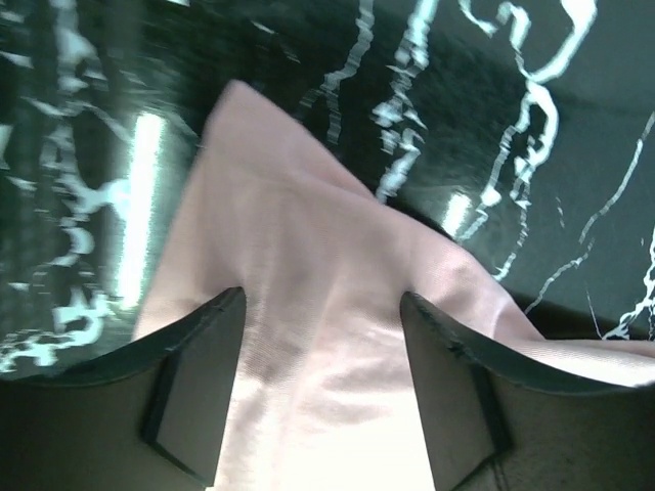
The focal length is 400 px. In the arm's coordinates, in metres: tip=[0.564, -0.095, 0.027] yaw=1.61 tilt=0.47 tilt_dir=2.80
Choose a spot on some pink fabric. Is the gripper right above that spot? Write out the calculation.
Pink fabric: at (276, 222)
Where the gripper would land: (323, 298)
Gap right in the image ≈ -0.016 m
Gap up in the image ≈ 0.031 m
Image right, in the arm's axes = (cos(yaw), sin(yaw)) = (cos(1.61), sin(1.61)) = (-0.039, 0.999)
Image up, in the arm's axes = (-sin(yaw), cos(yaw)) = (-0.999, -0.039)
Move = gap right · image right + gap up · image up = -0.016 · (-0.039, 0.999) + 0.031 · (-0.999, -0.039) = (-0.030, -0.017) m
New position = tip + move = (0.564, -0.095) + (-0.030, -0.017) = (0.534, -0.112) m
Distance to move = √((-0.030)² + (-0.017)²) = 0.034 m
Lined up (within 0.02 m)? 0.034 ≥ 0.02, so no
